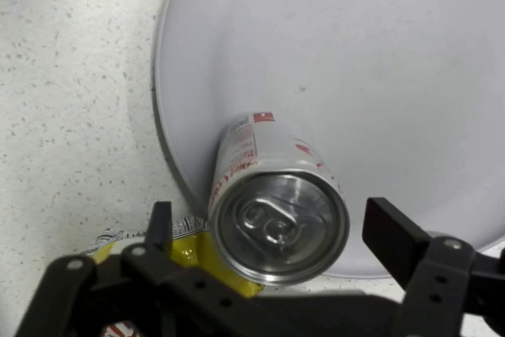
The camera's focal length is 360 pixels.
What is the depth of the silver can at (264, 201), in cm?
14.5
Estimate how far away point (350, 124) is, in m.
0.228
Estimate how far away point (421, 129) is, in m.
0.225
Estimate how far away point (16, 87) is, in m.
0.242
